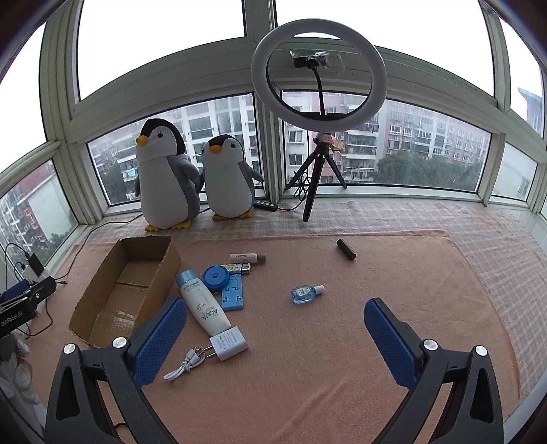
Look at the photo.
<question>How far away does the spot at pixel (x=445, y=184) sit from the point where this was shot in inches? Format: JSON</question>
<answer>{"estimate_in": 23.4}</answer>
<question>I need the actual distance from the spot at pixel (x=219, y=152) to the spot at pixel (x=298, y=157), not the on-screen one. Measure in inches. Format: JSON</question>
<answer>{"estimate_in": 9.3}</answer>
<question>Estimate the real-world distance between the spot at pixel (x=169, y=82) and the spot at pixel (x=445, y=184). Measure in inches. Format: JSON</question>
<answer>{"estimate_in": 37.5}</answer>
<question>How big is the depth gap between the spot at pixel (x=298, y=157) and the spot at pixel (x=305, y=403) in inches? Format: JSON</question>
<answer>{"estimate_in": 14.4}</answer>
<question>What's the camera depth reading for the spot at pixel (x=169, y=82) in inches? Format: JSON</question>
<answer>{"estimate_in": 14.2}</answer>
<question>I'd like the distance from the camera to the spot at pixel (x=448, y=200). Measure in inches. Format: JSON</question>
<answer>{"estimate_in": 22.9}</answer>
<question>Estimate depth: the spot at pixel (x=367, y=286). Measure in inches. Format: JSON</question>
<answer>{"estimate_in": 13.8}</answer>
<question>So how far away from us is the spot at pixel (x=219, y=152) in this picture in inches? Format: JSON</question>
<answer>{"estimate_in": 17.6}</answer>
